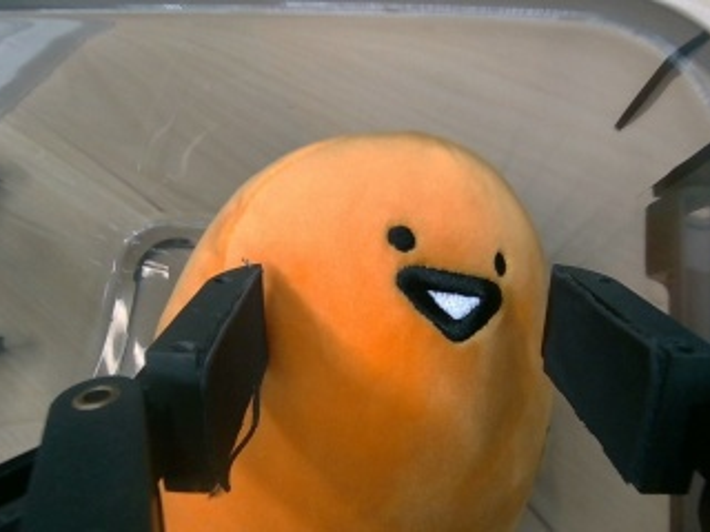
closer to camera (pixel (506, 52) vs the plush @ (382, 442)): plush @ (382, 442)
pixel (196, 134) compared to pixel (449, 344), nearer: pixel (449, 344)
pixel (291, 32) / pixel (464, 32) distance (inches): 3.7
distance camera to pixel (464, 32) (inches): 9.7
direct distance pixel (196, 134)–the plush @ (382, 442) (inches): 8.3
